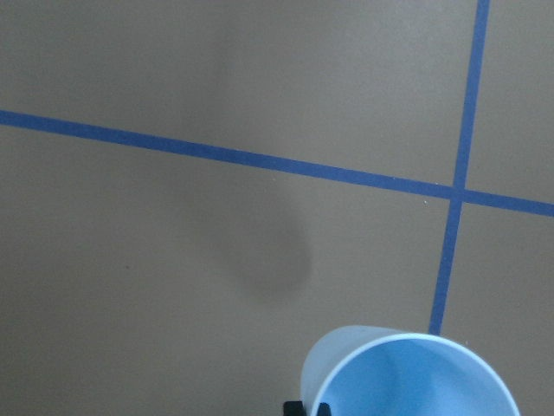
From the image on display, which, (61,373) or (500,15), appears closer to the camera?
(61,373)

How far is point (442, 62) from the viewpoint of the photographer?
12.59 inches

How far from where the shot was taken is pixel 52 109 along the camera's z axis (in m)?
0.292

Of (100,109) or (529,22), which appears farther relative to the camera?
(529,22)

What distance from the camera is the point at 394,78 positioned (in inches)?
12.45

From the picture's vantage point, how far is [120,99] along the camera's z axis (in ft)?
0.974

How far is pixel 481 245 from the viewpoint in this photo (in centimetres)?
32.3

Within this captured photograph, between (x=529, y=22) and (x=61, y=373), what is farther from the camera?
(x=529, y=22)

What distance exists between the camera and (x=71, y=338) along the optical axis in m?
0.293

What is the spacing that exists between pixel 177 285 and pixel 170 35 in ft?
0.584

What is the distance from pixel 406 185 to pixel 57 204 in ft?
0.816

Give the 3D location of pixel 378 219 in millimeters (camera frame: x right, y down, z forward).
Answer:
(48, 8, 315)

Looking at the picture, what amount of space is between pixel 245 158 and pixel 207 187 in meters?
0.034

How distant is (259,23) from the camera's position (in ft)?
1.006

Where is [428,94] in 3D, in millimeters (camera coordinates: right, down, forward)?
(86, -85, 319)

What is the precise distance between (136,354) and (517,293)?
0.286 m

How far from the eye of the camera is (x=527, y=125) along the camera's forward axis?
0.327 m

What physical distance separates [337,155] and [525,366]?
21.9 cm

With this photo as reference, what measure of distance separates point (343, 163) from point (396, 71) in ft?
0.263

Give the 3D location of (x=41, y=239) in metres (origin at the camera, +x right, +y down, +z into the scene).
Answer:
(-0.188, 0.022, 0.291)

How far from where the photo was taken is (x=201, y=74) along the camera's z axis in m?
0.302
